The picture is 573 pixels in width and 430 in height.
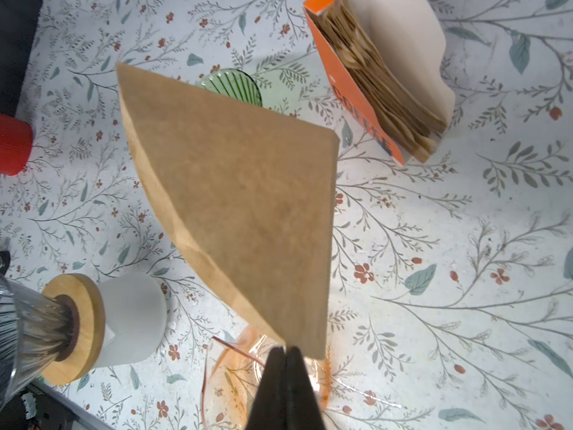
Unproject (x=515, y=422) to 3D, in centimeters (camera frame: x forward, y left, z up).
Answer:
(21.0, -17.7, -15.0)

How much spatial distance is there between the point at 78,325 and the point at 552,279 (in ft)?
1.374

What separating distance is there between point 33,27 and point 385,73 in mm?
807

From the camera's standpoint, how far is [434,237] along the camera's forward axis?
9.64 inches

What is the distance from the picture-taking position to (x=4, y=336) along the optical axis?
0.834 ft

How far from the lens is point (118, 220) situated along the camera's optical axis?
40.2 centimetres

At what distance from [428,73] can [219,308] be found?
30.4cm

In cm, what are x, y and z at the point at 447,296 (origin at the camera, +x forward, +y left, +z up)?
(23.6, -14.1, -6.7)

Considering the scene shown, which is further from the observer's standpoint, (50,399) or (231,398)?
(50,399)

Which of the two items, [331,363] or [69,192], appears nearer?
[331,363]

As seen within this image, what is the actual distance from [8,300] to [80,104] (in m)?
0.359

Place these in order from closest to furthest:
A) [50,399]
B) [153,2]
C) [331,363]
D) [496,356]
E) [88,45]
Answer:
[496,356] < [331,363] < [50,399] < [153,2] < [88,45]

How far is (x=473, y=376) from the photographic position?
222mm

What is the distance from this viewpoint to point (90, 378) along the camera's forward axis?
0.384 m

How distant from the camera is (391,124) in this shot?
0.718 feet

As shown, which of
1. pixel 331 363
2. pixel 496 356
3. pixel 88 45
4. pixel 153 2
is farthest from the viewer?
pixel 88 45

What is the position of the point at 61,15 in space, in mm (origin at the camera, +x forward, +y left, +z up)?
(540, 459, 382)

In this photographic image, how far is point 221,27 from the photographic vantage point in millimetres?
374

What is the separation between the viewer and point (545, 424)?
20.3 cm

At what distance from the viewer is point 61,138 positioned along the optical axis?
0.483 m

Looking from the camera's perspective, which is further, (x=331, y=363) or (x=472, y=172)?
(x=331, y=363)

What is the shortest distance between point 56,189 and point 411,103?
22.35 inches

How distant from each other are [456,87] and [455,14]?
0.239 ft
